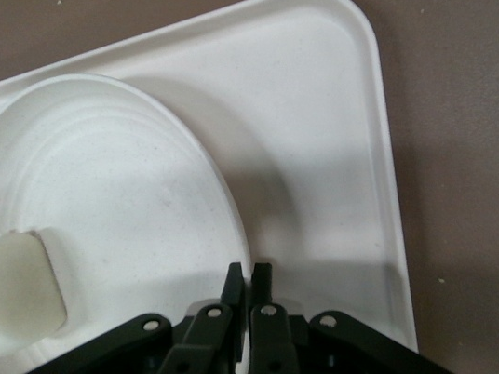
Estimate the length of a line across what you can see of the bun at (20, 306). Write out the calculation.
True size ≈ 6.1 cm
Endpoints: (20, 233), (20, 348)
Size in the image = 348 − 233 = 115 px
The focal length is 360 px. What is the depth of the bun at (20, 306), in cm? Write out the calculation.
Depth = focal length × true size / size in the image = 360 × 6.1 / 115 = 19.1 cm
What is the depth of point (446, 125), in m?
0.14
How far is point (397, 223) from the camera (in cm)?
14.4
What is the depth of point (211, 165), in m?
0.16
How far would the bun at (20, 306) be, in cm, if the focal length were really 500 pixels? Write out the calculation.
Depth = focal length × true size / size in the image = 500 × 6.1 / 115 = 26.5 cm
